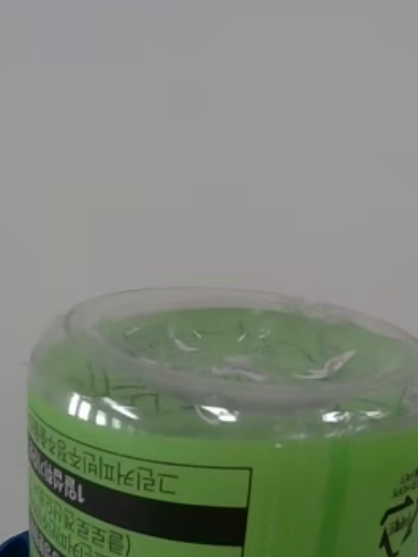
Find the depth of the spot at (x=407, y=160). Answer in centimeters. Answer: About 30.1cm
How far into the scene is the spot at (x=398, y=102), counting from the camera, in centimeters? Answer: About 29.7cm
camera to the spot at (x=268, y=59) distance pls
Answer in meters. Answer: About 0.296m
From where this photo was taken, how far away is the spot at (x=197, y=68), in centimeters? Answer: About 29.9cm
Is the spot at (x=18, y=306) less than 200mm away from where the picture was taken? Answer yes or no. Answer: No
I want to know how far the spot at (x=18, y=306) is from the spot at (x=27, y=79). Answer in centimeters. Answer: About 10.9cm
